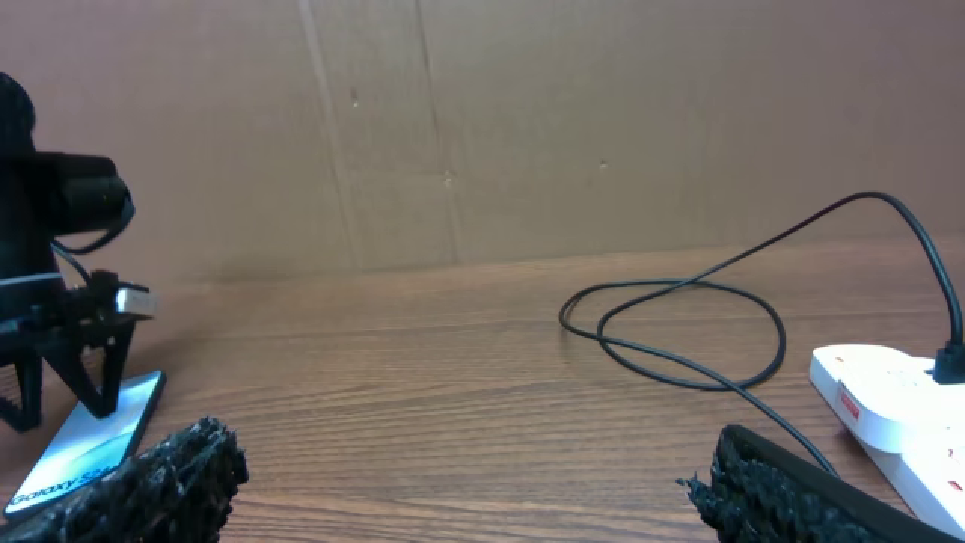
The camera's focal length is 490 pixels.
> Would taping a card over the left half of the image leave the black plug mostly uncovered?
yes
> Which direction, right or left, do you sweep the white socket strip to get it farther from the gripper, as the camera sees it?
right
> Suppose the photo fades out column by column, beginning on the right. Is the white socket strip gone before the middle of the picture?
yes
